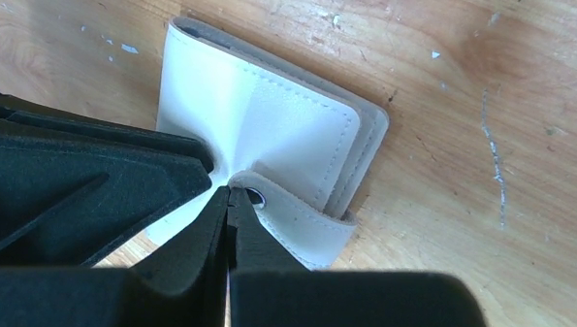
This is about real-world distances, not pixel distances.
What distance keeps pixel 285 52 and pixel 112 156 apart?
6.7cm

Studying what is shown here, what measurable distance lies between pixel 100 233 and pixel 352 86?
0.100m

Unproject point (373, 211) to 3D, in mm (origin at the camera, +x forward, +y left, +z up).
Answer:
(148, -29, -16)

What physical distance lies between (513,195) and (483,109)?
27mm

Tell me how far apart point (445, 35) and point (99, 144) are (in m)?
0.110

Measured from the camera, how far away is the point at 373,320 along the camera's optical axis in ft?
0.106

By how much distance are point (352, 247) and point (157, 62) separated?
10.4 cm

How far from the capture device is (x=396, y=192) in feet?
0.464

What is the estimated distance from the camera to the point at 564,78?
0.349 ft

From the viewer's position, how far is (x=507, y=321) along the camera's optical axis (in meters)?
0.146

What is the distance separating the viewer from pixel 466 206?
133 millimetres

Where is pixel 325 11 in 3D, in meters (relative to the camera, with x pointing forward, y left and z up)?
(0.123, -0.011, 0.045)

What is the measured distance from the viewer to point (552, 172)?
118mm

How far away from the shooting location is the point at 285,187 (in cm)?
14.5

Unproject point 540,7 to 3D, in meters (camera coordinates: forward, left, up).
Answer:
(0.102, -0.059, 0.037)

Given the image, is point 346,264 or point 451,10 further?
point 346,264

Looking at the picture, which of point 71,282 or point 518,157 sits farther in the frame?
point 518,157

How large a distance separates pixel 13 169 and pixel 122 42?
0.221 feet

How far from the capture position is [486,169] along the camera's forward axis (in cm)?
12.5

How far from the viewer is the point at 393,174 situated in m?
0.139

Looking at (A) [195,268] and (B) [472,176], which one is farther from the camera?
(B) [472,176]

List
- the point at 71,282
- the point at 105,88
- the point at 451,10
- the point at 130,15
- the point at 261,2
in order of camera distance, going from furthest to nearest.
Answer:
the point at 105,88, the point at 130,15, the point at 261,2, the point at 451,10, the point at 71,282

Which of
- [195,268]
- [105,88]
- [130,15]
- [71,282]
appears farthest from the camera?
[105,88]
